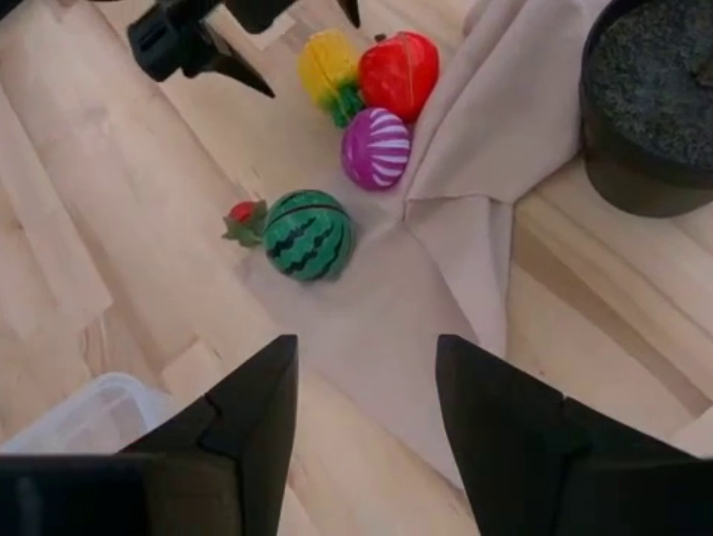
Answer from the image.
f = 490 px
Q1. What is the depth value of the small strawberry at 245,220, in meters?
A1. Roughly 0.359 m.

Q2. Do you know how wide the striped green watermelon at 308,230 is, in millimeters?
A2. About 59 mm.

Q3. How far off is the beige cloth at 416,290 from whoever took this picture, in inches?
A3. It's about 13.1 in away.

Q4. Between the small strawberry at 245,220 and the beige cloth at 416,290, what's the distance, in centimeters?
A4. I get 13.5 cm.

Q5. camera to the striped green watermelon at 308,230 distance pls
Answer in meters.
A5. Roughly 0.309 m.

